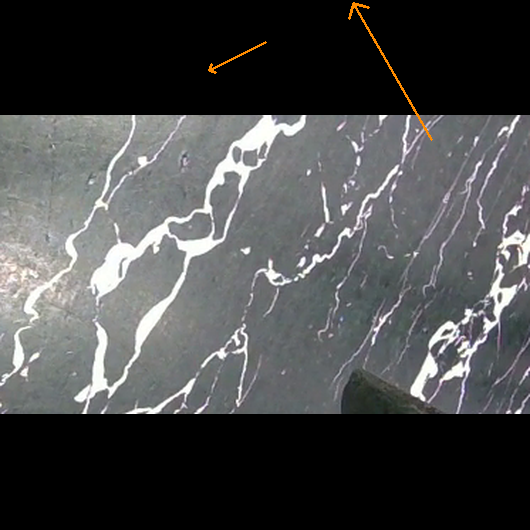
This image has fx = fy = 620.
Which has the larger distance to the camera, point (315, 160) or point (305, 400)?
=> point (305, 400)
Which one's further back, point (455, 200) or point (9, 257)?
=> point (455, 200)
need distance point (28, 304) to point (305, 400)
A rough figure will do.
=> 16 cm
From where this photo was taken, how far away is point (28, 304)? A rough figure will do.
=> 19 cm
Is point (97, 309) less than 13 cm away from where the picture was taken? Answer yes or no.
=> no
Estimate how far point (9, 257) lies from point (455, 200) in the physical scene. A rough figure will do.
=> 22 cm
